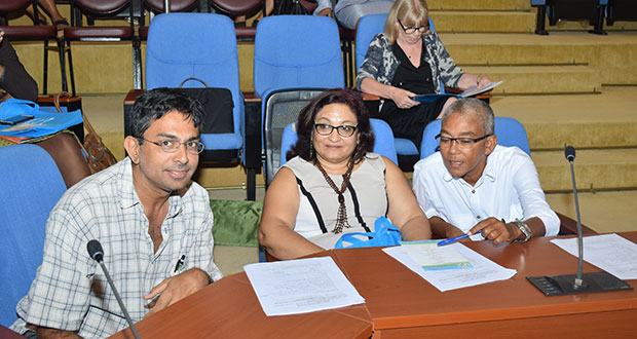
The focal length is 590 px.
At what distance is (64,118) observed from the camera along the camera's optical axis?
238 cm

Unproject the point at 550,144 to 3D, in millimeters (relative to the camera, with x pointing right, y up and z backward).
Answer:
(1666, 181, -4258)

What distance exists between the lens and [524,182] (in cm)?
224

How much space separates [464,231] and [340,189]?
1.77ft

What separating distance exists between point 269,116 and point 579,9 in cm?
417

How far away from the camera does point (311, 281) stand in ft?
4.85

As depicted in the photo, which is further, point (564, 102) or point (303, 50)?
point (564, 102)

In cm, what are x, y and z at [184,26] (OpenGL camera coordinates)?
(-84, 90, -372)

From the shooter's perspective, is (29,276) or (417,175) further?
(417,175)

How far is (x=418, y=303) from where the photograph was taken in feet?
4.58

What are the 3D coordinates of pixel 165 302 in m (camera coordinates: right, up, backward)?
(-0.38, -0.33, -1.49)

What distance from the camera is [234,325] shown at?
1.28m

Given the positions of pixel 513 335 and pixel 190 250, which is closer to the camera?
pixel 513 335

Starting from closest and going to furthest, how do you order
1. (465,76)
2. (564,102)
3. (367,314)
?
(367,314), (465,76), (564,102)

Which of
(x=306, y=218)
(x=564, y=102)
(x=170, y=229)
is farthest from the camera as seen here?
(x=564, y=102)

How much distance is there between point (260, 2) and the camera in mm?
5078

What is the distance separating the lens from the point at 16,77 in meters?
3.04

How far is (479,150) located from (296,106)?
1192 millimetres

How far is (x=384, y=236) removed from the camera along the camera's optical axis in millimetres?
1844

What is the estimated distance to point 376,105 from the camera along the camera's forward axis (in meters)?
3.40

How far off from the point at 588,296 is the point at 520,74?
12.3 feet

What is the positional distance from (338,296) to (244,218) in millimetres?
2119

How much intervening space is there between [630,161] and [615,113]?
0.52 meters
